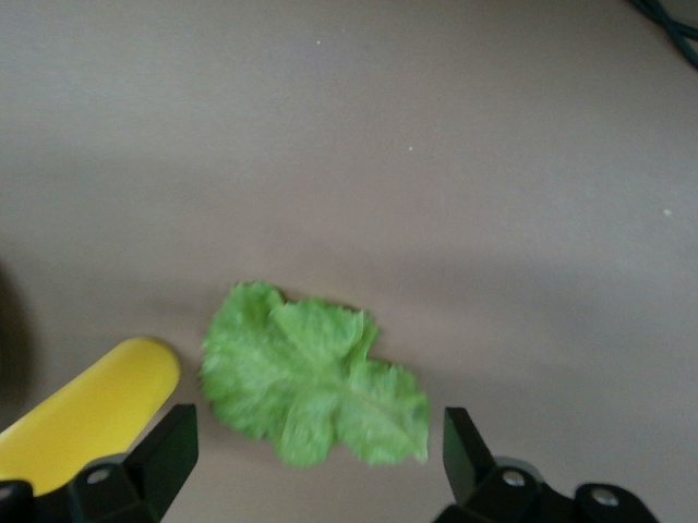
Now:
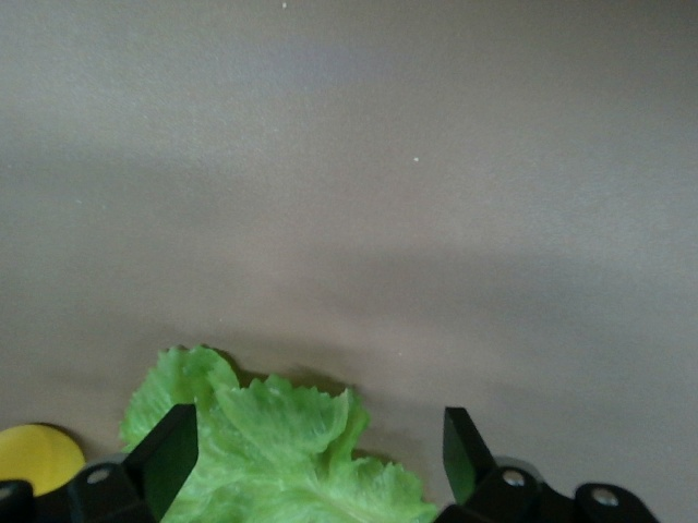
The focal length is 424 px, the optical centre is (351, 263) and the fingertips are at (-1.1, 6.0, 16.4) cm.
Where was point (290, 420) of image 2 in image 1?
[323, 329]
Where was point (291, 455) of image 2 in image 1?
[324, 357]
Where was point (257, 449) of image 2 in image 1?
[301, 351]
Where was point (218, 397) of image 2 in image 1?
[274, 314]
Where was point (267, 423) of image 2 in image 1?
[308, 331]
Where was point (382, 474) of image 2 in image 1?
[387, 373]
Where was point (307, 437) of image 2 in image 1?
[335, 342]
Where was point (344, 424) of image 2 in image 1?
[360, 334]
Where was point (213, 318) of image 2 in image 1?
[267, 264]
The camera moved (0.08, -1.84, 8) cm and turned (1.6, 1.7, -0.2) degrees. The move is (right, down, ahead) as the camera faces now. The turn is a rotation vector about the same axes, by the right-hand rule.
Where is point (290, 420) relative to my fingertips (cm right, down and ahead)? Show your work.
Same point in image 1: (323, 329)
Lens distortion: small
Without the rotation = (323, 329) rotated by (-1.6, -1.7, 0.2) degrees = (310, 341)
Disparity in y = 341 - 420 = -79 px
Pixels from centre = 341 - 263 = 78 px
Depth = (focal length · move down - pixels from centre · move ahead) / disparity = (424 · (-1.84) - 78 · 8) / (-79) = (-780.16 - 624) / (-79) = -1404.16 / (-79) = 17.8 cm
Right of the camera = (x - centre x) · depth / focal length = (290 - 351) · 17.8 / 424 = -2.6 cm
Down from the camera = (y - centre y) · depth / focal length = (420 - 263) · 17.8 / 424 = 6.6 cm
Offset = (right, down, depth) - fingertips = (-2.6, 6.6, 17.8) - (-1.1, 6.0, 16.4) = (-1.5, 0.6, 1.4) cm
Would the fingertips close on that exact spot? maybe
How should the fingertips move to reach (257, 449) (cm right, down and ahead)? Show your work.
Same point in image 1: (301, 351)
Lens distortion: small
Without the rotation = (301, 351) rotated by (-1.6, -1.7, 0.2) degrees = (288, 364)
Disparity in y = 364 - 449 = -85 px
Pixels from centre = 364 - 263 = 101 px
Depth = (focal length · move down - pixels from centre · move ahead) / disparity = (424 · (-1.84) - 101 · 8) / (-85) = (-780.16 - 808) / (-85) = -1588.16 / (-85) = 18.7 cm
Right of the camera = (x - centre x) · depth / focal length = (257 - 351) · 18.7 / 424 = -4.1 cm
Down from the camera = (y - centre y) · depth / focal length = (449 - 263) · 18.7 / 424 = 8.2 cm
Offset = (right, down, depth) - fingertips = (-4.1, 8.2, 18.7) - (-1.1, 6.0, 16.4) = (-3.0, 2.2, 2.3) cm
Would the fingertips close on that exact spot? no
